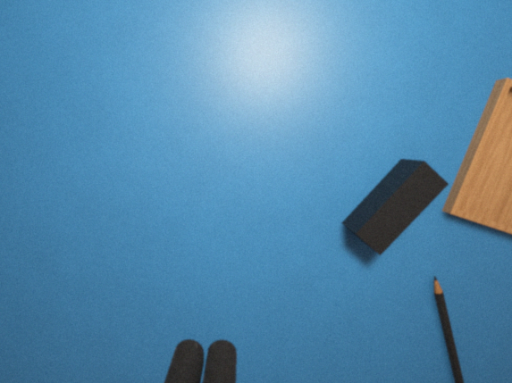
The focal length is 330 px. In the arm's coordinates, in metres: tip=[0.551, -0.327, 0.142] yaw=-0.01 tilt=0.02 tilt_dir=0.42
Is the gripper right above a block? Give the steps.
Block: pixel (395, 203)
Going straight down, the gripper lands at: (227, 211)
Error right in the image ≈ 0.139 m
Error up in the image ≈ 0.015 m
Image right, in the arm's axes = (cos(yaw), sin(yaw)) = (cos(-0.01), sin(-0.01)) = (1.000, -0.010)
Image up, in the arm's axes = (-sin(yaw), cos(yaw)) = (0.010, 1.000)
Move = error right · image right + error up · image up = 0.139 · (1.000, -0.010) + 0.015 · (0.010, 1.000) = (0.139, 0.014) m
Goal = tip + move = (0.551, -0.327) + (0.139, 0.014) = (0.690, -0.313) m
Length of the move = √(0.139² + 0.014²) = 0.140 m
Lined up (within 0.02 m)? 0.140 ≥ 0.02, so no
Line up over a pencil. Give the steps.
Pencil: pixel (449, 341)
Going straight down, the gripper lands at: (227, 211)
Error right in the image ≈ 0.218 m
Error up in the image ≈ -0.125 m
Image right, in the arm's axes = (cos(yaw), sin(yaw)) = (cos(-0.01), sin(-0.01)) = (1.000, -0.010)
Image up, in the arm's axes = (-sin(yaw), cos(yaw)) = (0.010, 1.000)
Move = error right · image right + error up · image up = 0.218 · (1.000, -0.010) + (-0.125) · (0.010, 1.000) = (0.217, -0.127) m
Goal = tip + move = (0.551, -0.327) + (0.217, -0.127) = (0.768, -0.454) m
Length of the move = √(0.217² + (-0.127)²) = 0.251 m
Lined up before moving (within 0.02 m)? 0.251 ≥ 0.02, so no
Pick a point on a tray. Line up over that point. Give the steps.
Tray: pixel (498, 164)
Going straight down, the gripper lands at: (227, 211)
Error right in the image ≈ 0.249 m
Error up in the image ≈ 0.047 m
Image right, in the arm's axes = (cos(yaw), sin(yaw)) = (cos(-0.01), sin(-0.01)) = (1.000, -0.010)
Image up, in the arm's axes = (-sin(yaw), cos(yaw)) = (0.010, 1.000)
Move = error right · image right + error up · image up = 0.249 · (1.000, -0.010) + 0.047 · (0.010, 1.000) = (0.249, 0.045) m
Goal = tip + move = (0.551, -0.327) + (0.249, 0.045) = (0.800, -0.282) m
Length of the move = √(0.249² + 0.045²) = 0.253 m
Lined up before moving (within 0.02 m)? 0.253 ≥ 0.02, so no
